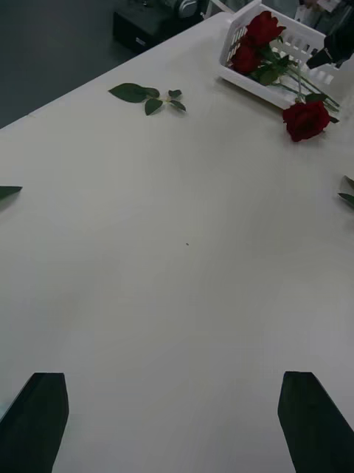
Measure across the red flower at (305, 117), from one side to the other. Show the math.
Actual span ≈ 7.5 cm
Edges: (299, 103), (313, 135)
Span in the image = √((313 − 299)² + (135 − 103)²) = 35 px
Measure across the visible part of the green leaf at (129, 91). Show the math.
Actual span ≈ 6.8 cm
Edges: (115, 87), (146, 97)
Span in the image = √((146 − 115)² + (97 − 87)²) = 33 px
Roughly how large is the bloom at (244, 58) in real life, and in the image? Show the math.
Actual span ≈ 6.4 cm
Edges: (237, 49), (253, 70)
Span in the image = √((253 − 237)² + (70 − 49)²) = 26 px
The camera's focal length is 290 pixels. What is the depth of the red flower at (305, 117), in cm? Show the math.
Distance from the camera = focal length × actual span ÷ span in the image = 290 × 7.5 ÷ 35 = 62.1 cm
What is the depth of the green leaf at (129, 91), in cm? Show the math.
Distance from the camera = focal length × actual span ÷ span in the image = 290 × 6.8 ÷ 33 = 59.8 cm
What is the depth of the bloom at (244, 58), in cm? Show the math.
Distance from the camera = focal length × actual span ÷ span in the image = 290 × 6.4 ÷ 26 = 71.4 cm
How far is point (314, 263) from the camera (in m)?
0.466
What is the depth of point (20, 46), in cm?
189.6
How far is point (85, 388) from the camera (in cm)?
30.1
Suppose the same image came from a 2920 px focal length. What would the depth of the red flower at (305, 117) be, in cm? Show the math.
Distance from the camera = focal length × actual span ÷ span in the image = 2920 × 7.5 ÷ 35 = 625.7 cm
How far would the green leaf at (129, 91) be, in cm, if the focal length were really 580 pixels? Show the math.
Distance from the camera = focal length × actual span ÷ span in the image = 580 × 6.8 ÷ 33 = 119.5 cm
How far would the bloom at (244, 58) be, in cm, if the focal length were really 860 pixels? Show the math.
Distance from the camera = focal length × actual span ÷ span in the image = 860 × 6.4 ÷ 26 = 211.7 cm
